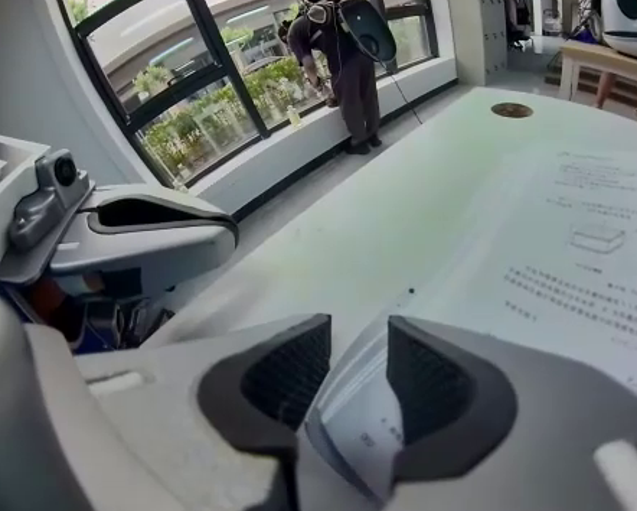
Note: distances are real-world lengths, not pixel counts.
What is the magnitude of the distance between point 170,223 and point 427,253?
0.514ft

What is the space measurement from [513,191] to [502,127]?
0.12 meters

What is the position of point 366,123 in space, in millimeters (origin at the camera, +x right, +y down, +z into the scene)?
(373, -1072, 1531)

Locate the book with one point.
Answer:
[616, 244]

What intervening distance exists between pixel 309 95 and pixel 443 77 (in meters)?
1.79

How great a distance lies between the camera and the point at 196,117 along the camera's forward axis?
1472 millimetres

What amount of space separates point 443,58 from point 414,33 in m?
0.51

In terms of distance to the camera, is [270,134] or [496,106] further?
[270,134]

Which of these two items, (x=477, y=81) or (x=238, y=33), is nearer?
(x=238, y=33)

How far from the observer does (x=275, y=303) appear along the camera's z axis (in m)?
0.16

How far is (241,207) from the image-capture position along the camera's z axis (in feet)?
5.87

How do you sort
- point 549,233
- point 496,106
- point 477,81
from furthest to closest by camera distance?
point 477,81, point 496,106, point 549,233

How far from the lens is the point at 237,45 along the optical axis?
123.1cm

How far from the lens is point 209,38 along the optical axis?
3.482 feet

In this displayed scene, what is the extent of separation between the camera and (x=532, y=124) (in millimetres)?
147

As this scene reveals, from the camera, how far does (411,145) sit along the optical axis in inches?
8.21

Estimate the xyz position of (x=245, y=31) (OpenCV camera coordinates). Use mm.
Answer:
(-687, -1732, 1178)

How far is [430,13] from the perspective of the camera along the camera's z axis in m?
1.43
